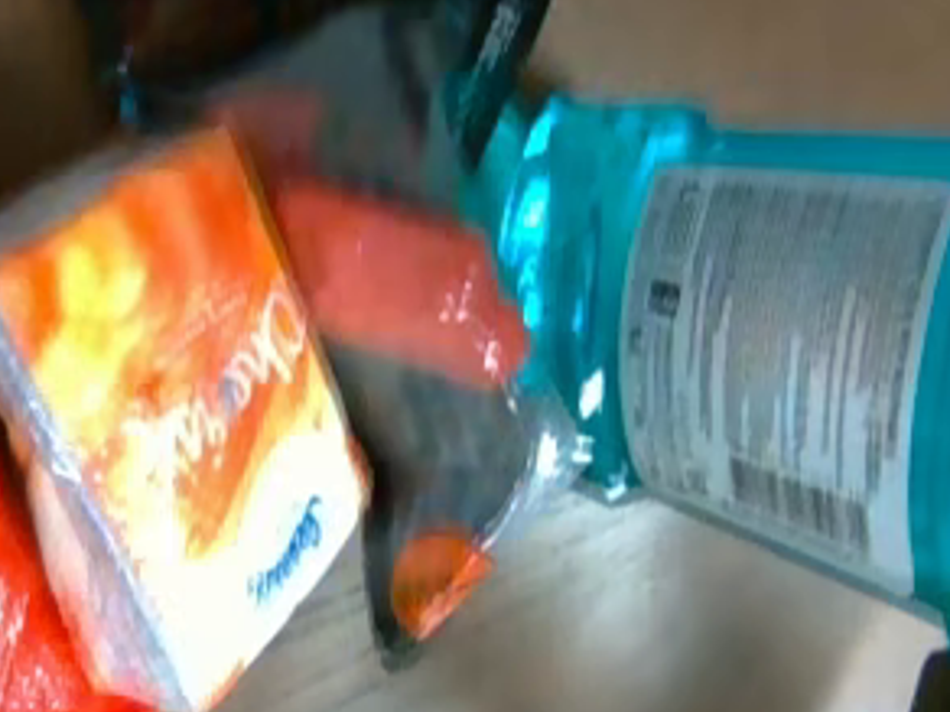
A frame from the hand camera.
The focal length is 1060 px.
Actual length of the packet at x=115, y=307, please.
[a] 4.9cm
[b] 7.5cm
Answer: b
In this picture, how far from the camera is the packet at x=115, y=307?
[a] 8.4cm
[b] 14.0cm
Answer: b
